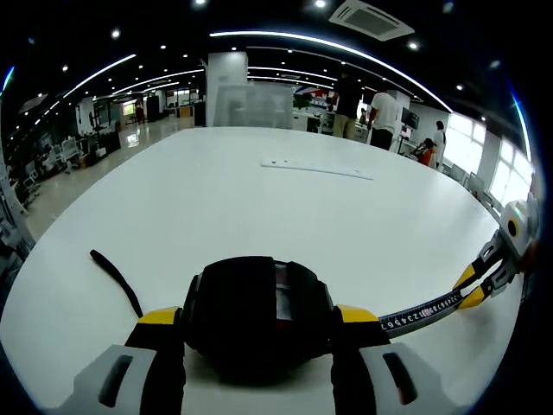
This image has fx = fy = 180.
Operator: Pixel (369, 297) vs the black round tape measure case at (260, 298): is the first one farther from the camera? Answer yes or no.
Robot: yes
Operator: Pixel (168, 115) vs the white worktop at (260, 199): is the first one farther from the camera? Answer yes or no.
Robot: yes
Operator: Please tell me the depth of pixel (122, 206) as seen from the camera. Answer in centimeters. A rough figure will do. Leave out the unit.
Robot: 25
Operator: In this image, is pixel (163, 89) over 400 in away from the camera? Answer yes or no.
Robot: no
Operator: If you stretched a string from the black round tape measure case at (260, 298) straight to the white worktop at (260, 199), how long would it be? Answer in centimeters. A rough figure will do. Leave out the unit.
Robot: 23
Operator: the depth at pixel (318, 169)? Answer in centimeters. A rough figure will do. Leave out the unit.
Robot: 42
